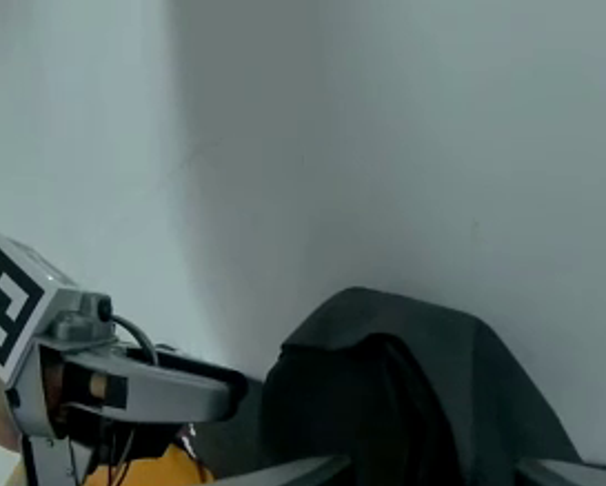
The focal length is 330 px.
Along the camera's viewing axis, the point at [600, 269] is 118mm out.
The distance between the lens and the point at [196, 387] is 213mm.
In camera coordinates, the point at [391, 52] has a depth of 172mm.
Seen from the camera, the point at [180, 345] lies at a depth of 578mm.
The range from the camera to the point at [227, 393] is 221mm.
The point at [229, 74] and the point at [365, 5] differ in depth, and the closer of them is the point at [365, 5].
